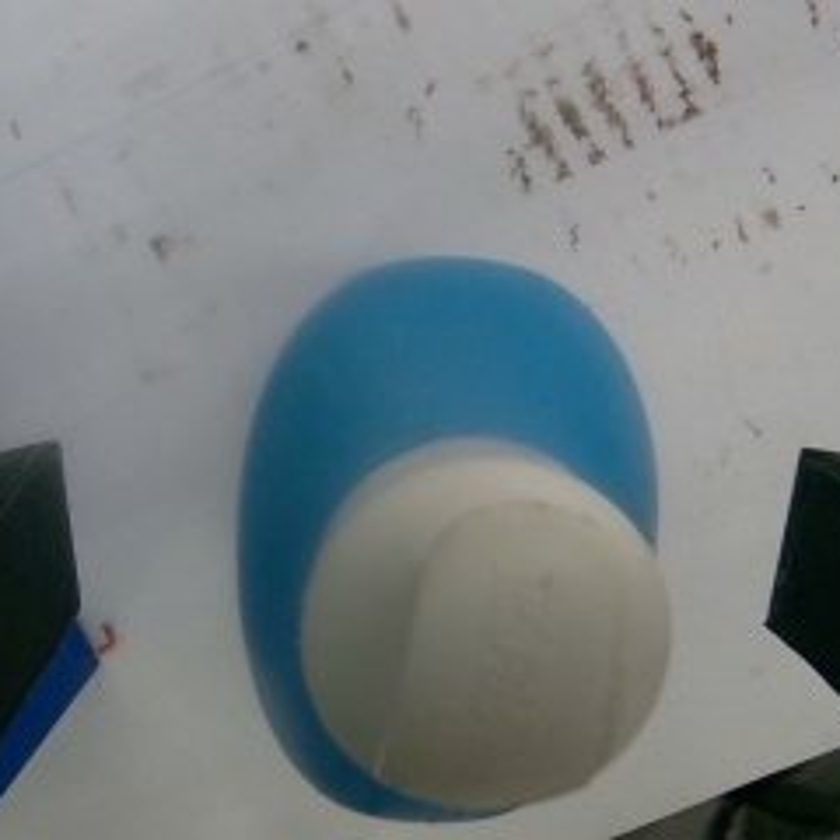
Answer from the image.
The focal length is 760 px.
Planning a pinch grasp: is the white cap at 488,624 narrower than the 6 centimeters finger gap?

yes

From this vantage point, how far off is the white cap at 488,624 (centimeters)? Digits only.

5.8

